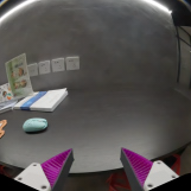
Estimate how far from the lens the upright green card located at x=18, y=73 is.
56.7 cm.
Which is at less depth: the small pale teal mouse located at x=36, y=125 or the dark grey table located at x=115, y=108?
The small pale teal mouse.
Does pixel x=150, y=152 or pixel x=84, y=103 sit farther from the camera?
Pixel x=84, y=103.
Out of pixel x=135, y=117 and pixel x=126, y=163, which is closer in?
Pixel x=126, y=163.
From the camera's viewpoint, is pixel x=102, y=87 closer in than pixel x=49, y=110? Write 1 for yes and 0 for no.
0
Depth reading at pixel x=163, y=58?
73.0 cm.
